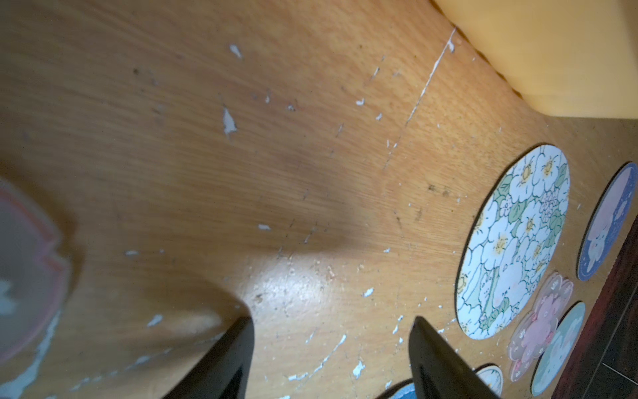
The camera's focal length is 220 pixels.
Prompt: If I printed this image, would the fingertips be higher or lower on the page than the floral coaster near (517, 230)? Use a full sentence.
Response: In the image, the fingertips appear lower than the floral coaster near (517, 230).

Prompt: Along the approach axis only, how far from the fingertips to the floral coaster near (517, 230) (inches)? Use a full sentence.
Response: The gripper's remaining advance to be level with the floral coaster near (517, 230) is 4.2 inches.

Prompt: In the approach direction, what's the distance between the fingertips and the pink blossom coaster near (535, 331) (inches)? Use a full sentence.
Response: The gripper's remaining advance to be level with the pink blossom coaster near (535, 331) is 5.3 inches.

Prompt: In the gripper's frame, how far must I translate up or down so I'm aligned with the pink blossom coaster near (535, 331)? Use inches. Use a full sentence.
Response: The TCP, moving up or down in the tool frame to center on the pink blossom coaster near (535, 331), needs to go 8.0 inches down.

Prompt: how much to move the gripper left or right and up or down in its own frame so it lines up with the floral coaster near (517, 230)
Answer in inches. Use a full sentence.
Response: Aligning the claw with the floral coaster near (517, 230) in the tool frame takes 7.1 inches to the right and 1.1 inches down.

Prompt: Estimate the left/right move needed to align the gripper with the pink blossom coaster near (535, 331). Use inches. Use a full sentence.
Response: The side-to-side move that centers the gripper on the pink blossom coaster near (535, 331) is 11.6 inches to the right.

